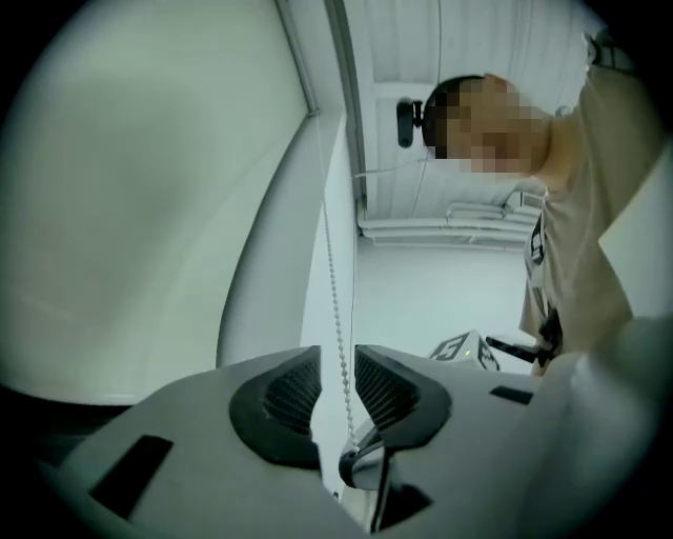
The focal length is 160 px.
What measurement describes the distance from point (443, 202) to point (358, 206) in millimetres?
1100

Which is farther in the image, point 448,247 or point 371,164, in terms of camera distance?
point 448,247

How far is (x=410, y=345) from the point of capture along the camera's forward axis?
1.524 m

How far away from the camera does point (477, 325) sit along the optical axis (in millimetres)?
1456

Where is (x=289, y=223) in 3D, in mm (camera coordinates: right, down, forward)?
(-121, -110, 367)

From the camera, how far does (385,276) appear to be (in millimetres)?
1895

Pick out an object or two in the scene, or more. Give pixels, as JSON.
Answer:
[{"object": "bead chain", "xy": [334, 296]}]

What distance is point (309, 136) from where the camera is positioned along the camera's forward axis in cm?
61.0

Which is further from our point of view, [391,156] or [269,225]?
[391,156]

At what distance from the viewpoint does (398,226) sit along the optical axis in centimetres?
175.6

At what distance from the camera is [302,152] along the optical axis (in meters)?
0.538

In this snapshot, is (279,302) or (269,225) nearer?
(279,302)

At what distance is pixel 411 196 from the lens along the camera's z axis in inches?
68.62

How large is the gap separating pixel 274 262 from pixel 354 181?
167.5cm

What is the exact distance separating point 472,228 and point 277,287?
2247mm

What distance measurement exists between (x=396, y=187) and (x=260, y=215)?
1.734m

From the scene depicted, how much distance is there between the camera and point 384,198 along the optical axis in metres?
1.833

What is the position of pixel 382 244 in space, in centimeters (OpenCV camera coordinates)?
(56.5, -32.3, 205.2)
